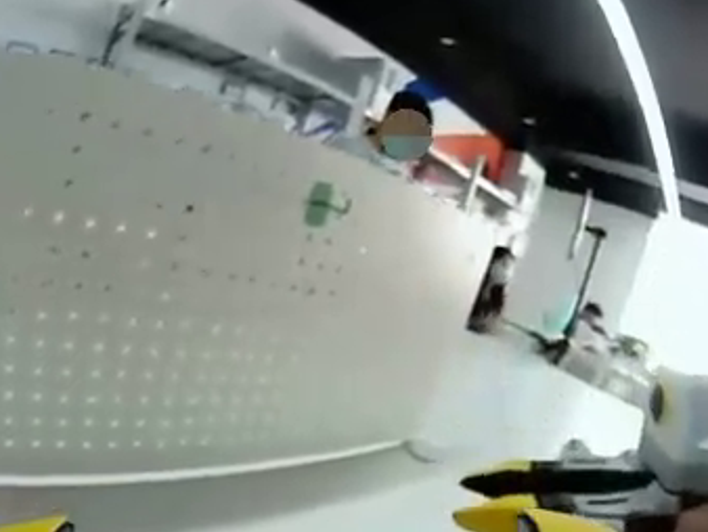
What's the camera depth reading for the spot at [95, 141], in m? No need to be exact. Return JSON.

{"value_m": 0.28}

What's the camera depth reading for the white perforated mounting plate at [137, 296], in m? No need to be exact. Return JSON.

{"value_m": 0.33}

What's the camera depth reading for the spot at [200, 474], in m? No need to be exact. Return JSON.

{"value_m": 0.43}

